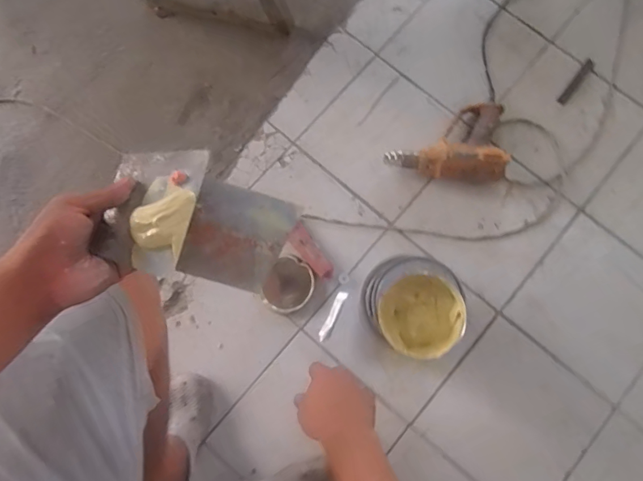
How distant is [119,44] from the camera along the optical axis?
1.14 metres

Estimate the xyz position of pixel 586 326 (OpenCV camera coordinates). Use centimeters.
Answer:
(57.8, 18.7, 92.3)

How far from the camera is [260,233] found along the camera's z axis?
44.6 cm

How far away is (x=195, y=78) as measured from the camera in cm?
110.1

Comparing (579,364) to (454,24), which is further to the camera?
(454,24)

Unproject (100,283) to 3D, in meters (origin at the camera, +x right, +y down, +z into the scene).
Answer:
(-0.192, 0.038, 0.400)

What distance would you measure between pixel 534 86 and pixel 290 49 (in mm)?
601

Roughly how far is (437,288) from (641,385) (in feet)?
1.94

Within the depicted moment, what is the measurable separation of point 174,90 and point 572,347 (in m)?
1.10

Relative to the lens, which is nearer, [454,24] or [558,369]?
[558,369]

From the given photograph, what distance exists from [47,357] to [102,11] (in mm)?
1014

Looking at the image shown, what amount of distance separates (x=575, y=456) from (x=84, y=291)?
0.97 m

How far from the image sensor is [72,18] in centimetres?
117.3

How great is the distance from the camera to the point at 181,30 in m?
1.13

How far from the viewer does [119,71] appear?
3.727ft

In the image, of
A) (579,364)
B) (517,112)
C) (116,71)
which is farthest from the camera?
(116,71)

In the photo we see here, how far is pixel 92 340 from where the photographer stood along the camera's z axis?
1.680 feet

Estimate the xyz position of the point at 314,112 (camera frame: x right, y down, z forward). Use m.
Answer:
(-0.014, -0.306, 1.060)

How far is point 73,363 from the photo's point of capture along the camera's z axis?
499mm

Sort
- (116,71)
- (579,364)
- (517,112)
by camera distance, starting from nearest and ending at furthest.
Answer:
(579,364), (517,112), (116,71)

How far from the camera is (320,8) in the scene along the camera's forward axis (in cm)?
111.7

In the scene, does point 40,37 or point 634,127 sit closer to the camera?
point 634,127

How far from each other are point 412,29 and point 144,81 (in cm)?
67.9
